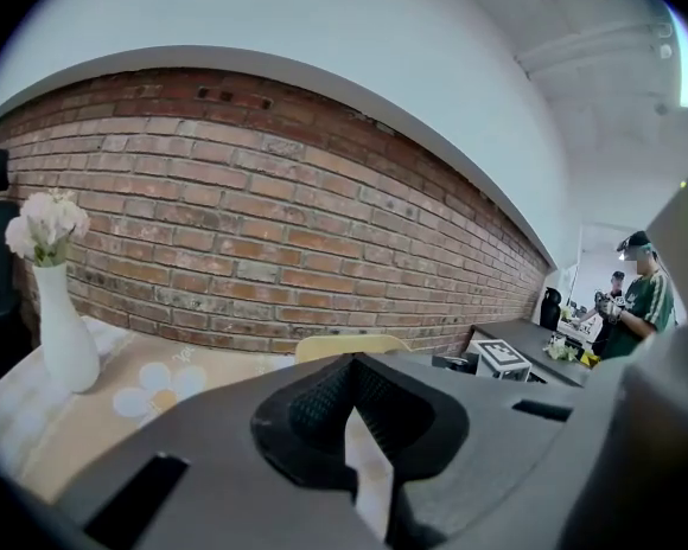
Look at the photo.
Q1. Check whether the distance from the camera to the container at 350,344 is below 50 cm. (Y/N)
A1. Y.

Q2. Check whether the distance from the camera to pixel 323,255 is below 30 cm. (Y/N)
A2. N.

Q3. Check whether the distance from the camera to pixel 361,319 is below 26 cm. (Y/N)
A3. N.

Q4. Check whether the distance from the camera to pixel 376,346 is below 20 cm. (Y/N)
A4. N.

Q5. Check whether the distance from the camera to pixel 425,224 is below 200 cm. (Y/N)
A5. Y.

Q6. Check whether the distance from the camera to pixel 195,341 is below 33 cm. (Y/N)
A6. N.

